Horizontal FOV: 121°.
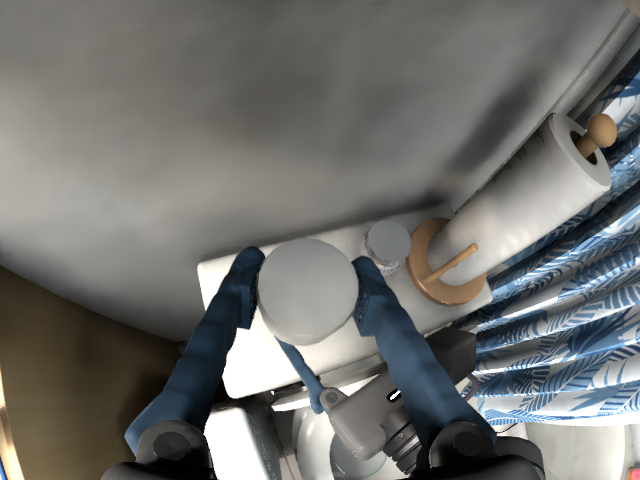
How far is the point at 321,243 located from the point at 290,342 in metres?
0.060

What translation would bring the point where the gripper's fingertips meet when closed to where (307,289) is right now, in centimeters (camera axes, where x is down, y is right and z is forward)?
(0.1, 0.2, -3.4)

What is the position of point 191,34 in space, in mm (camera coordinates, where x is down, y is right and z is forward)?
(-124, -77, 141)

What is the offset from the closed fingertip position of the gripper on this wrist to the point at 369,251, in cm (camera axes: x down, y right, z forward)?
(-0.7, 7.5, 22.7)

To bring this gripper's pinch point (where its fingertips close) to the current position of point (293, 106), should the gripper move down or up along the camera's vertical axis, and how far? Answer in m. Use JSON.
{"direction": "up", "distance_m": 0.130}

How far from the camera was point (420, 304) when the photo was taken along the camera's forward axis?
1.406ft

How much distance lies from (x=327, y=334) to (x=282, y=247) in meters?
0.048

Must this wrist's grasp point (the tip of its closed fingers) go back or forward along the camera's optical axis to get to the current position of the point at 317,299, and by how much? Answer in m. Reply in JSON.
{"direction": "back", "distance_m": 0.036}

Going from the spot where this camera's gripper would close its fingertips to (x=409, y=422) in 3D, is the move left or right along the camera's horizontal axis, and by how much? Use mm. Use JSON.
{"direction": "right", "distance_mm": 67}

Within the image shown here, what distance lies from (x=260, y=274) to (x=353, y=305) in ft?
0.154

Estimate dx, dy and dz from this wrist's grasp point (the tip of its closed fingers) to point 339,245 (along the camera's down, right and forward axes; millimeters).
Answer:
(-14, 37, 275)

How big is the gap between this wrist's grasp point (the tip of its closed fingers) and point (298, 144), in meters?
0.150

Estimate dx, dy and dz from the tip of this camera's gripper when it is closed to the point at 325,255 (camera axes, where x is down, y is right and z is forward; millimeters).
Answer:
(-15, 11, -26)

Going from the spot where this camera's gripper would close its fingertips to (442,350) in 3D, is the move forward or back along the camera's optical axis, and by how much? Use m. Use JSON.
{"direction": "back", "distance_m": 0.045}

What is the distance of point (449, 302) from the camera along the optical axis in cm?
41.6

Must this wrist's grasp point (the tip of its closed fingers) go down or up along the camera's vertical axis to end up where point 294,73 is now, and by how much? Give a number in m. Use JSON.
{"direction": "up", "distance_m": 0.144}

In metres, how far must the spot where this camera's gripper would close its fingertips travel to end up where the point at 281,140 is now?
0.144

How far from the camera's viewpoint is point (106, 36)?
11.5cm

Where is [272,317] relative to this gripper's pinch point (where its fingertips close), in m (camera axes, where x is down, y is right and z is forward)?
(0.013, -0.014, -0.041)

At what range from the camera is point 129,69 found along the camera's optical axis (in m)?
0.143
